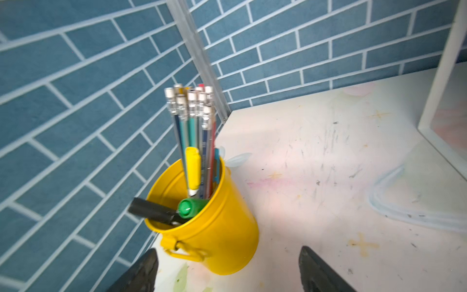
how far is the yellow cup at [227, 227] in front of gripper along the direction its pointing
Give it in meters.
roughly 0.052 m
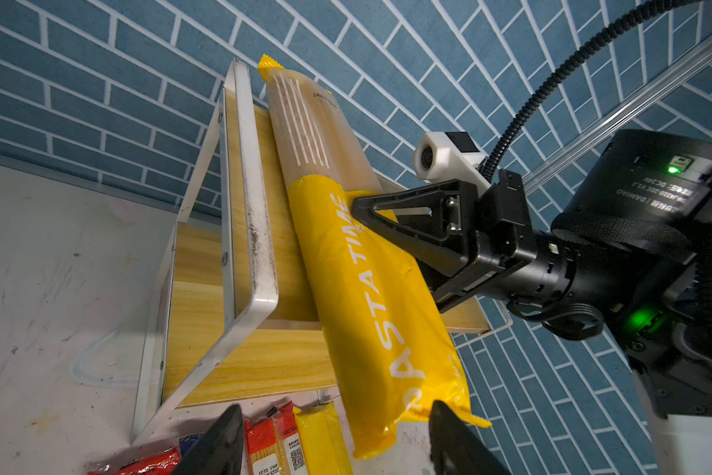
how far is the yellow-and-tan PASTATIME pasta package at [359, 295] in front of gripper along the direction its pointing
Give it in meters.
roughly 0.042 m
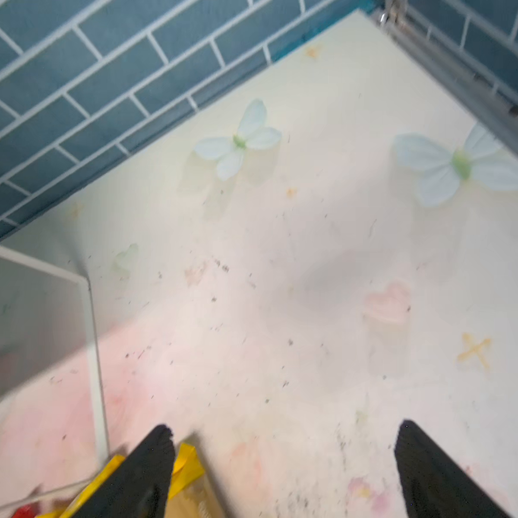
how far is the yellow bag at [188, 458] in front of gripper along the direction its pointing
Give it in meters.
roughly 0.083 m
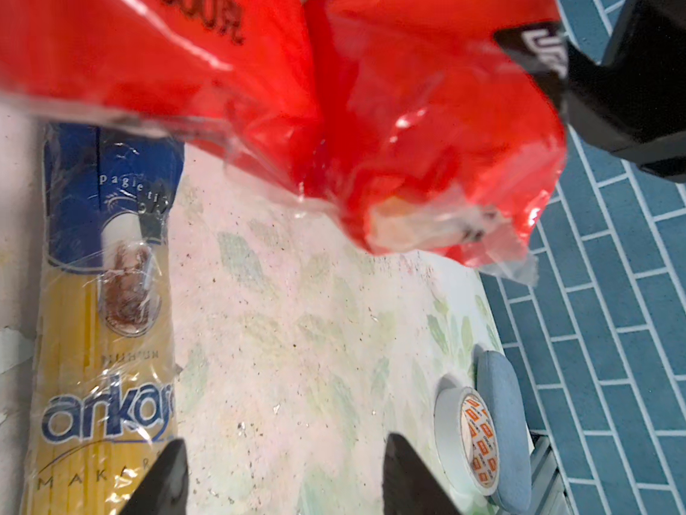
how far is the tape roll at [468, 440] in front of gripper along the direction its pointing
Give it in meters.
roughly 0.205 m
